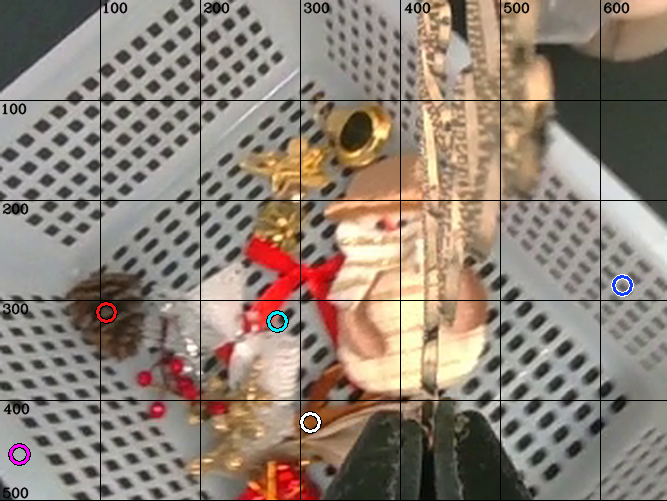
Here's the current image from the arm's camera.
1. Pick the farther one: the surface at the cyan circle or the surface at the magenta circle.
The surface at the cyan circle is further.
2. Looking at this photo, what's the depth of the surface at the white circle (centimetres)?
Roughly 42.4 cm from the viewpoint.
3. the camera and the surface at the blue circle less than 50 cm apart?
Yep
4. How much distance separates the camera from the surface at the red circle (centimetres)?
It's 44.1 cm away.
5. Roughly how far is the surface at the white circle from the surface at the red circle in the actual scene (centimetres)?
approx 12.0 cm
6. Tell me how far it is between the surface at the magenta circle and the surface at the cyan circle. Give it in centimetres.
14.1 cm or so.
